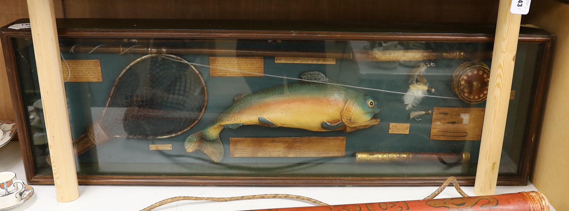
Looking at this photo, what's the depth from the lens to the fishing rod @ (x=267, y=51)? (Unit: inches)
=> Its depth is about 44.1 in.
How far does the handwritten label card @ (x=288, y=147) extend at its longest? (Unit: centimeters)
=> Approximately 22.7 cm.
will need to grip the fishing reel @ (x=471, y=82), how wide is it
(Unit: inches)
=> Just about 3.1 in.
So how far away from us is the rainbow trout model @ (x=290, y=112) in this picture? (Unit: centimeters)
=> The camera is 115.9 cm from the rainbow trout model @ (x=290, y=112).
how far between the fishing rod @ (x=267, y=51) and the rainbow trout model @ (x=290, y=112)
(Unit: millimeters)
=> Looks like 125 mm.
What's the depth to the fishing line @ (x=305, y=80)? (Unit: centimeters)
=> 114.4 cm or so.
